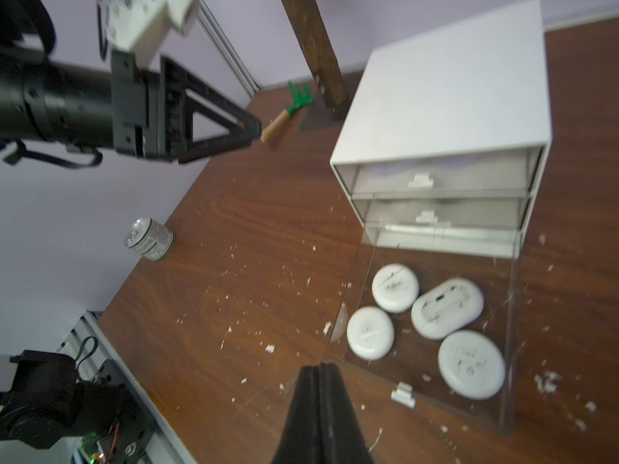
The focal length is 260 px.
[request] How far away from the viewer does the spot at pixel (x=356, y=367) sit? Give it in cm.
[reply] roughly 28.6 cm
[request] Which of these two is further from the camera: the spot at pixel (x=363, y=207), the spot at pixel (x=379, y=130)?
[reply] the spot at pixel (x=363, y=207)
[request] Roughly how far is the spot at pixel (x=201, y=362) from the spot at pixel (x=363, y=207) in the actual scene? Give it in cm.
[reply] roughly 32.1 cm
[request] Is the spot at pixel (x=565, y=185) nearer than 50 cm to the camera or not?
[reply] yes
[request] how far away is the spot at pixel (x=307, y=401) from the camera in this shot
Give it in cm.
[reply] roughly 7.2 cm
